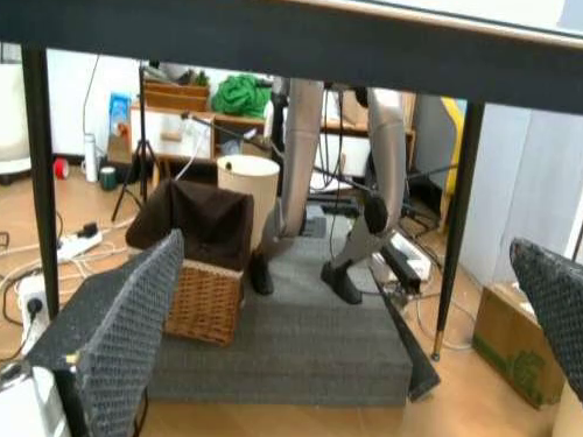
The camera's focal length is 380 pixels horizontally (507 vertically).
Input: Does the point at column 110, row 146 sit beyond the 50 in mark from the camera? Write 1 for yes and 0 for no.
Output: 1
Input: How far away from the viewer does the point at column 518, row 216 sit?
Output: 153.2 cm.
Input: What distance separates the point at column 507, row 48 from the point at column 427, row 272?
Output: 152.9 cm.
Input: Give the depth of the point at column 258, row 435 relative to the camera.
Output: 98.4 cm.
